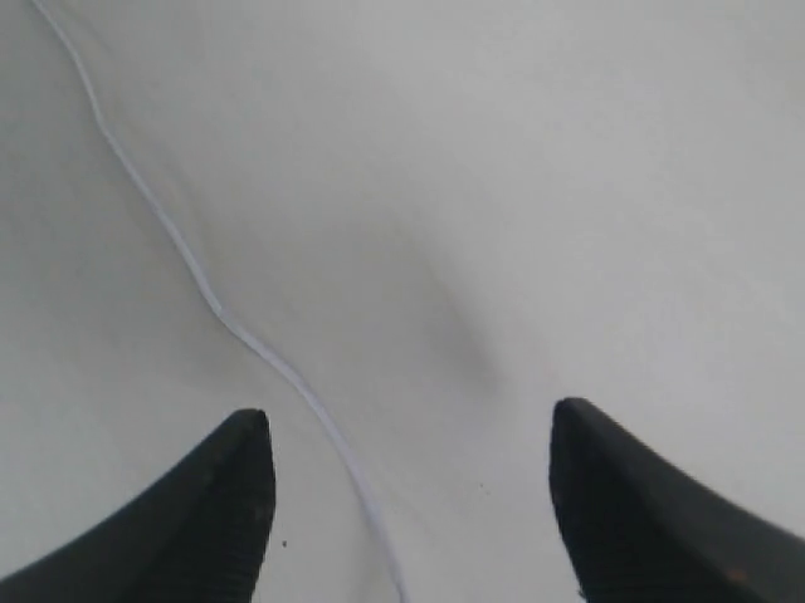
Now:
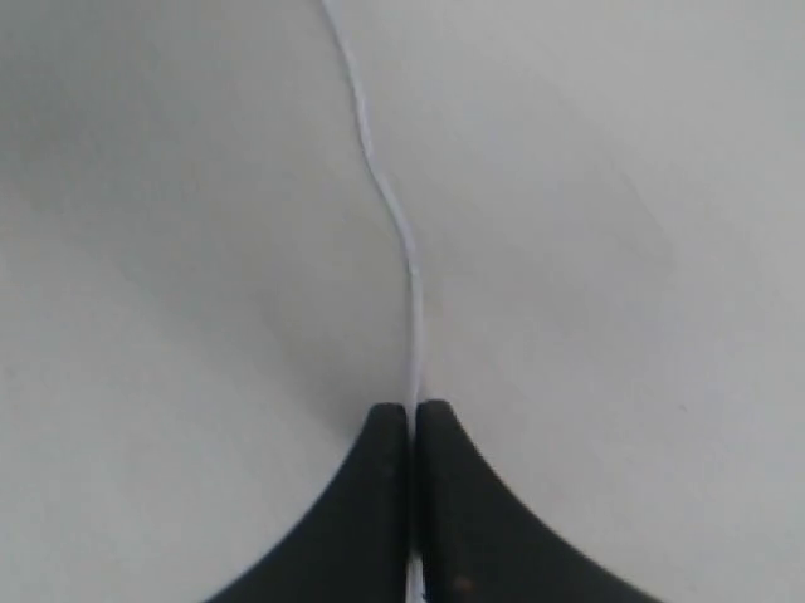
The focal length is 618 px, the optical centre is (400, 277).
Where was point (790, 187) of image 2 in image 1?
[574, 279]
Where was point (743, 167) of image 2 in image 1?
[538, 262]
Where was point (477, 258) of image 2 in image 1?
[314, 343]
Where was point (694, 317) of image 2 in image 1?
[499, 392]
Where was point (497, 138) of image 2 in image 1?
[335, 234]
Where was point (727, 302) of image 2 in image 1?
[525, 378]
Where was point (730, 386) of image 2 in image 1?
[527, 453]
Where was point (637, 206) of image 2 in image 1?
[452, 295]
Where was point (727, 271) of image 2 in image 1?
[525, 352]
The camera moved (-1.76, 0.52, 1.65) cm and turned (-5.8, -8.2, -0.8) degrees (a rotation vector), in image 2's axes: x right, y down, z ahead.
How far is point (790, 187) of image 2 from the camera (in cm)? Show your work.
Match in image 1: (574, 279)
Lens distortion: small
Corrected for the turn = (574, 279) rotated by (5.8, 8.2, 0.8) degrees = (676, 218)
Parallax in x = 676 - 790 = -114 px
Pixels from centre = 676 - 400 = 276 px
Depth = (focal length * move right - pixels from centre * move ahead) / parallax = (618 * (-1.76) - 276 * 1.65) / (-114) = (-1087.68 - 455.4) / (-114) = -1543.08 / (-114) = 13.5 cm
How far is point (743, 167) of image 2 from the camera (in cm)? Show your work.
Match in image 1: (538, 262)
Lens distortion: small
Corrected for the turn = (538, 262) rotated by (5.8, 8.2, 0.8) degrees = (637, 200)
Parallax in x = 637 - 743 = -106 px
Pixels from centre = 637 - 400 = 237 px
Depth = (focal length * move right - pixels from centre * move ahead) / parallax = (618 * (-1.76) - 237 * 1.65) / (-106) = (-1087.68 - 391.05) / (-106) = -1478.73 / (-106) = 14.0 cm
